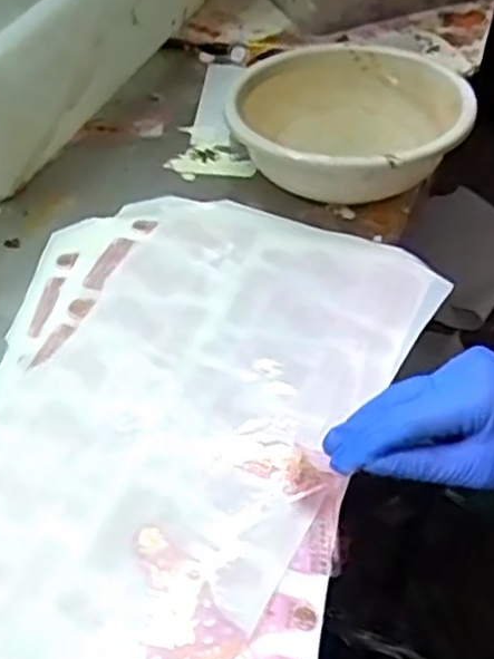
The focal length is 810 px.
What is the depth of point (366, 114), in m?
0.65
